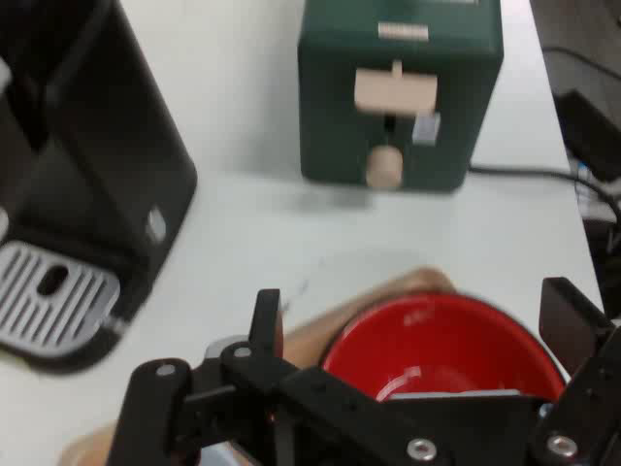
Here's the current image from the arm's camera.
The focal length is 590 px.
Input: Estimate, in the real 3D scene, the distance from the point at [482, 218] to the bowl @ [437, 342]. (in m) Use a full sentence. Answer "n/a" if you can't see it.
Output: A string stretched from the point at [482, 218] to the bowl @ [437, 342] would measure 0.127 metres.
